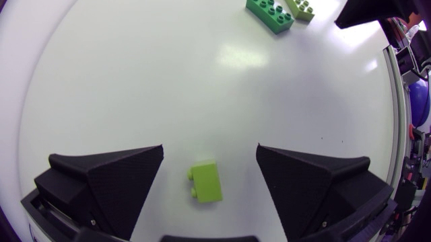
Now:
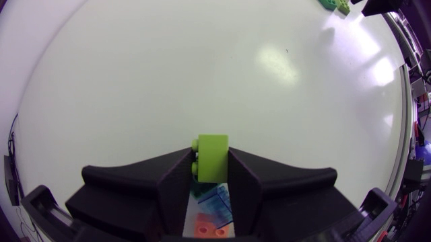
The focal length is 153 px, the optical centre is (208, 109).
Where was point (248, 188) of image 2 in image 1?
on the gripper
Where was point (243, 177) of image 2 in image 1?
on the gripper
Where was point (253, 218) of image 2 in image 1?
on the gripper
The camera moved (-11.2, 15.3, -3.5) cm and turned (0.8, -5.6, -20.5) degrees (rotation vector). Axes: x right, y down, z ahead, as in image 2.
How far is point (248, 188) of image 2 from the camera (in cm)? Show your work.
In image 1: it moves with the camera, so can't triangulate
Estimated depth ≈ 5.4 cm
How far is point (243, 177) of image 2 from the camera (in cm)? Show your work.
In image 1: it moves with the camera, so can't triangulate
Estimated depth ≈ 6.3 cm
